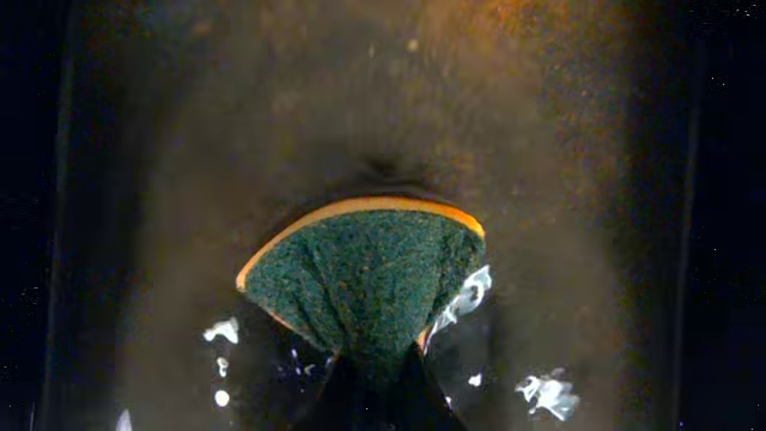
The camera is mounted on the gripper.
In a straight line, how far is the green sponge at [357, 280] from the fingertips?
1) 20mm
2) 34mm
1
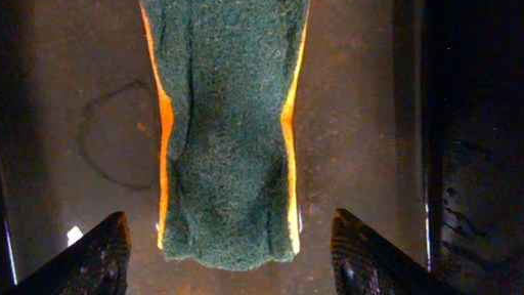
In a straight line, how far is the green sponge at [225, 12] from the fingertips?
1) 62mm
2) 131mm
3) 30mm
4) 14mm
1
